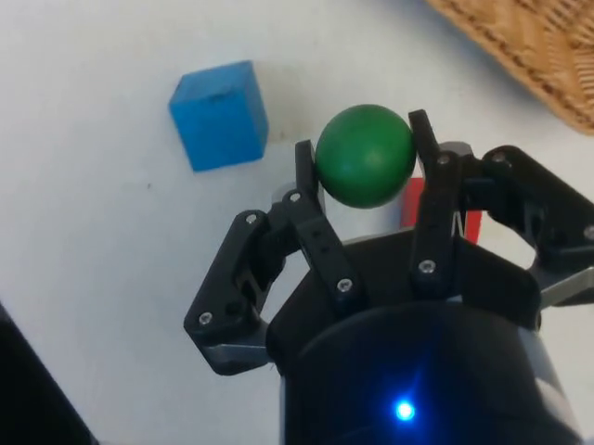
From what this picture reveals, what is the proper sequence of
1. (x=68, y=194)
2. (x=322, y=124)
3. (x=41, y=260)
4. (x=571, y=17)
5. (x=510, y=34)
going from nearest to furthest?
(x=510, y=34), (x=571, y=17), (x=322, y=124), (x=68, y=194), (x=41, y=260)

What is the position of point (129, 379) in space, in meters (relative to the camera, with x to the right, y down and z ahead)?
(-0.173, 0.150, 0.579)

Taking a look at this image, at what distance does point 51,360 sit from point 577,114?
51.1cm

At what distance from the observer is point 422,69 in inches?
15.00

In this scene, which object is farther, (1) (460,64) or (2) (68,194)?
(2) (68,194)

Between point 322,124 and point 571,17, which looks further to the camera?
point 322,124

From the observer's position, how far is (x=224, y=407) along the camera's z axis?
601mm

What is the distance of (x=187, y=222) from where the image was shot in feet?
1.515

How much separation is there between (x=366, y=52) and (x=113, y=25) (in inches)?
6.55

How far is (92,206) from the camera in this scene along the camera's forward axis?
45.6cm

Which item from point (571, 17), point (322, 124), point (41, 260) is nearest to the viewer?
point (571, 17)

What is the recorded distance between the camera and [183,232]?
1.534 ft

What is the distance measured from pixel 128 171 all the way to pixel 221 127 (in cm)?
11.6

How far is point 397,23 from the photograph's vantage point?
0.365 meters

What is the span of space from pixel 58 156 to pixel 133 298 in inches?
5.82

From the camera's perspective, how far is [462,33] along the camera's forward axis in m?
0.367

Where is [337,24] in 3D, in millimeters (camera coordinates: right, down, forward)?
(25, -134, 366)

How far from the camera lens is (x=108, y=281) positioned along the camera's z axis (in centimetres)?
50.3

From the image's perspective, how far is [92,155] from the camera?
0.429 meters

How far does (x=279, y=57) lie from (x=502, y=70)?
0.490ft

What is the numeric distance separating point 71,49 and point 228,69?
107 mm

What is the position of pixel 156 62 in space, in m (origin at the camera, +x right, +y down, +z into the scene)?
(-0.097, -0.115, 0.385)

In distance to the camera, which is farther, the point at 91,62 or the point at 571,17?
the point at 91,62
